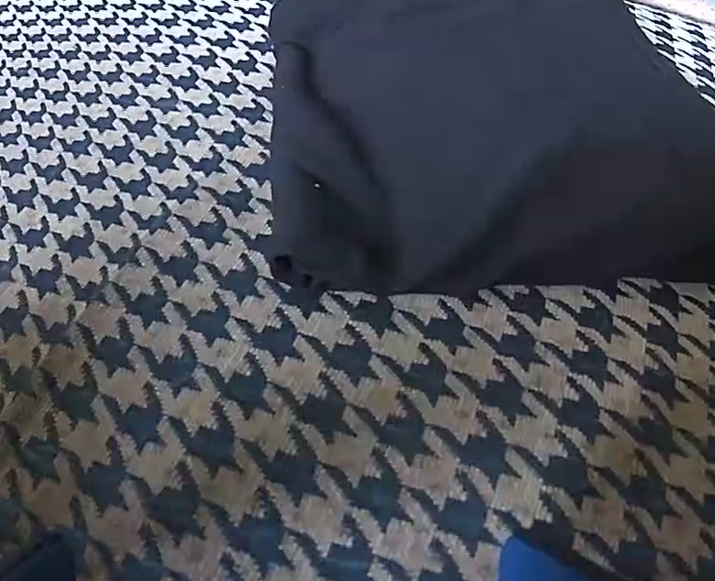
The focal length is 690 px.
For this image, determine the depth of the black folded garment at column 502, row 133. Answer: From the viewpoint of this photo, the black folded garment at column 502, row 133 is 26.1 cm away.
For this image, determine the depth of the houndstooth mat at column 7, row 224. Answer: From the viewpoint of this photo, the houndstooth mat at column 7, row 224 is 26.8 cm away.
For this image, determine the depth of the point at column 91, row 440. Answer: From the viewpoint of this photo, the point at column 91, row 440 is 18.9 cm away.
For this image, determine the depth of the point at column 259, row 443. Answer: From the viewpoint of this photo, the point at column 259, row 443 is 19.0 cm away.
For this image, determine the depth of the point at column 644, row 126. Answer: From the viewpoint of this photo, the point at column 644, row 126 is 25.6 cm away.
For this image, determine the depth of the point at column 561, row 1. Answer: From the viewpoint of this photo, the point at column 561, row 1 is 31.6 cm away.
